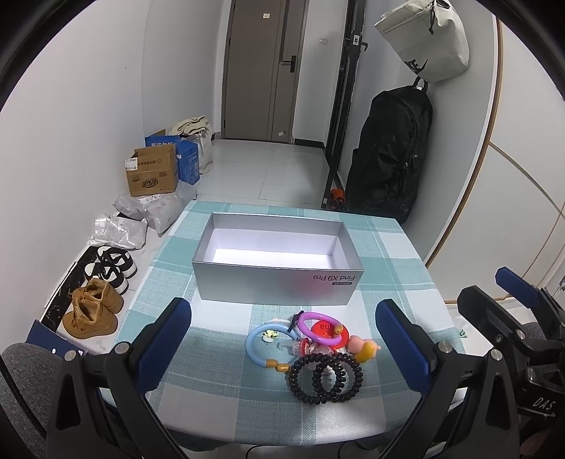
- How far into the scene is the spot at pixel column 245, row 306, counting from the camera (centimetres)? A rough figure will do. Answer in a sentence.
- The spot at pixel column 245, row 306 is at a depth of 24 cm.
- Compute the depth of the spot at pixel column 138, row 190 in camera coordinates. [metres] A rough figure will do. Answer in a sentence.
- Seen from the camera, the spot at pixel column 138, row 190 lies at a depth of 0.93 m.
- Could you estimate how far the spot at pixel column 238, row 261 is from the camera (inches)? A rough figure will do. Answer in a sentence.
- The depth of the spot at pixel column 238, row 261 is 12 in.
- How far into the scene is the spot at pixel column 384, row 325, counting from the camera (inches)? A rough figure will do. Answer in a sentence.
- From where the picture was taken, the spot at pixel column 384, row 325 is about 4 in away.
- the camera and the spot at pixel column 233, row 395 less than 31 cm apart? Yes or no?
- yes
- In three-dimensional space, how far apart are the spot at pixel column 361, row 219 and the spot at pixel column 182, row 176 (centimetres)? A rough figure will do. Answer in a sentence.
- distance from the spot at pixel column 361, row 219 to the spot at pixel column 182, row 176 is roughly 113 cm
